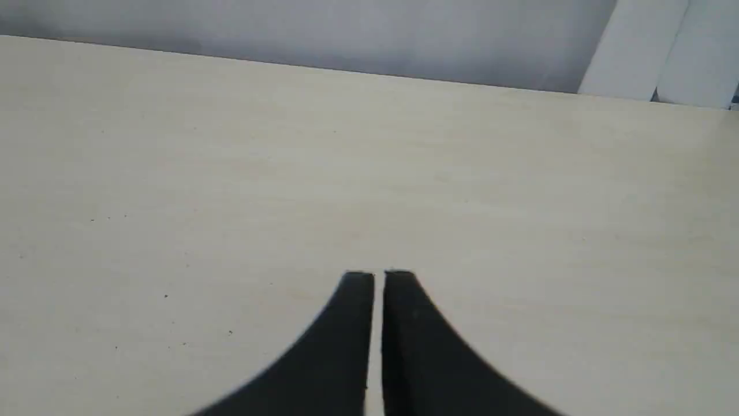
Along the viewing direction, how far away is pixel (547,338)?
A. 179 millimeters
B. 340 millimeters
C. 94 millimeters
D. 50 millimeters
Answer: B. 340 millimeters
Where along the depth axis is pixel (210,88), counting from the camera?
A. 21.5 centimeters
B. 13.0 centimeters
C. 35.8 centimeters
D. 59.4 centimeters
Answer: D. 59.4 centimeters
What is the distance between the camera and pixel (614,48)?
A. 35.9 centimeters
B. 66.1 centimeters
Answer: B. 66.1 centimeters
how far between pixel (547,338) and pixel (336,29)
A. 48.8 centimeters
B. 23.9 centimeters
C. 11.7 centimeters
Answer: A. 48.8 centimeters
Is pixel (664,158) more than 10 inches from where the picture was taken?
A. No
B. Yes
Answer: B. Yes
